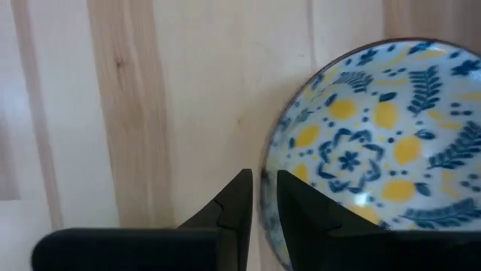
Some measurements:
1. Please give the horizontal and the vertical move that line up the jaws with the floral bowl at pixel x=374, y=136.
Lining the jaws up with the floral bowl requires a translation of 6.5 cm to the right and 0.8 cm up.
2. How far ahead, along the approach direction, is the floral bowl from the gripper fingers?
Depth-wise, along the approach, the floral bowl lies in front of the fingers by 3.5 cm.
